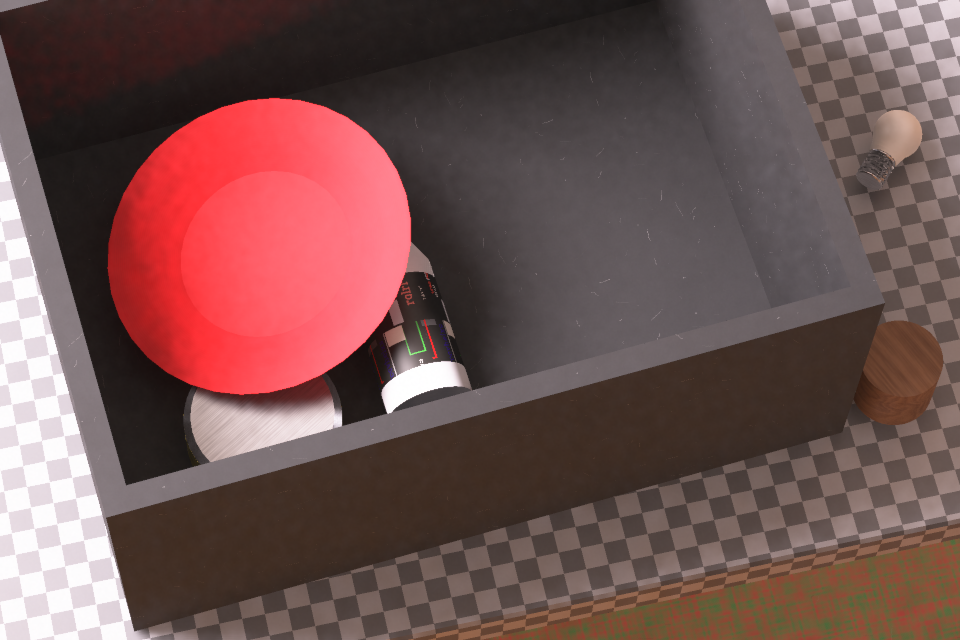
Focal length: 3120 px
Operator: does the surface at (559, 5) exceed 3m in distance from the camera
Robot: no
Operator: distance from camera to the cylinder at (899, 373)? Use m.
Robot: 1.69m from the camera.
Operator: From the camera, how far is the plate at (259, 246)? Use m.
Robot: That's 1.70m.
